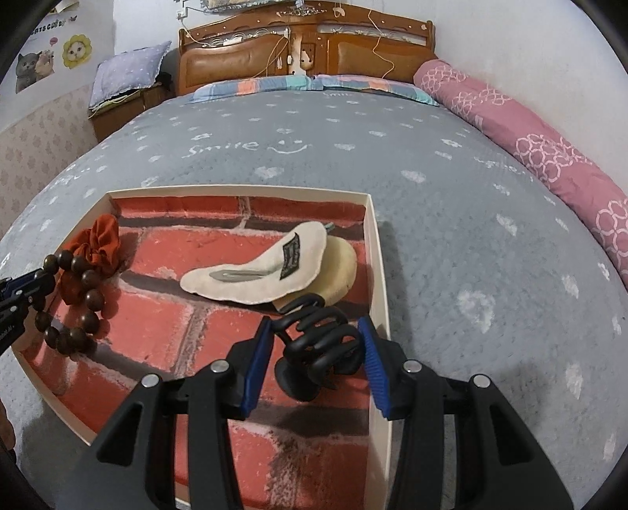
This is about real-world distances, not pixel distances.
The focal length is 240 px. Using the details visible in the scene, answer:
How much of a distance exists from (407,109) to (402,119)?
23.9 centimetres

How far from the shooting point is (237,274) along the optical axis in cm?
16.3

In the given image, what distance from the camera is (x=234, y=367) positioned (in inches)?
2.92

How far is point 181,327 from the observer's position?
0.15 meters

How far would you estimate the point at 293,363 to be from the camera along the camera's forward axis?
0.10m

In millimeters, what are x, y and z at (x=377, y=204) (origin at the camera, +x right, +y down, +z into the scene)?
(68, -57, 255)

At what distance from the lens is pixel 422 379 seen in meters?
0.07

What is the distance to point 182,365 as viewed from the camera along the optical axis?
12.7 centimetres

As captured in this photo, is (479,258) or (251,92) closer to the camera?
(479,258)

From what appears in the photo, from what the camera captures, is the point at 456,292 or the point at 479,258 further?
the point at 479,258

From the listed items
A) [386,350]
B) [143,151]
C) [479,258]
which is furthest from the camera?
[143,151]

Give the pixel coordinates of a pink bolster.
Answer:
[549,149]

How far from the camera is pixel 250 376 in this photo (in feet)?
0.23

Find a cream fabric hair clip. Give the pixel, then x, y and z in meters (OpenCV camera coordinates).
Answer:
[255,269], at (-0.041, 0.009, 0.163)

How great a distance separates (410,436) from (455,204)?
0.954ft

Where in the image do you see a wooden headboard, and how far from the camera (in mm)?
(306, 51), 1099 mm

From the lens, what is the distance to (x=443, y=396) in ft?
0.20

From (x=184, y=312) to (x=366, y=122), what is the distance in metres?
0.58

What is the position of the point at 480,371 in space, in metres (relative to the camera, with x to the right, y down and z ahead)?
(0.114, 0.079, 0.124)

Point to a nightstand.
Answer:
[117, 113]

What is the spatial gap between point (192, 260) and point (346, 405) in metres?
0.16
